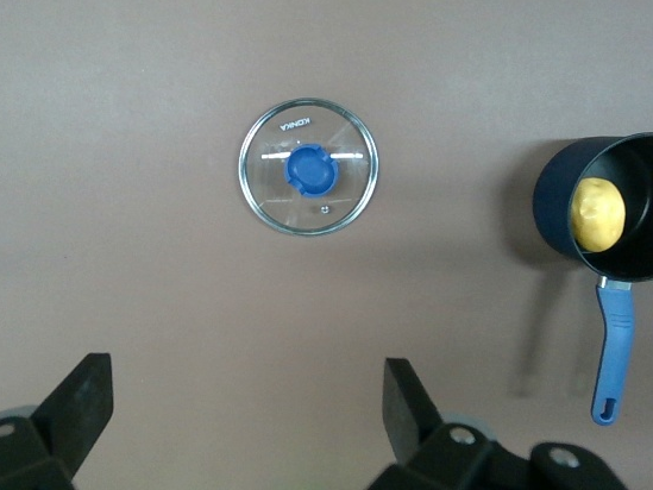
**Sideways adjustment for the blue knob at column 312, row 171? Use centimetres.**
right 4.9 centimetres

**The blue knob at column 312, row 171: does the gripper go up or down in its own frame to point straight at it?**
up

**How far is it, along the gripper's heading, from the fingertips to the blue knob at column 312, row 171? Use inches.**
14.3 inches

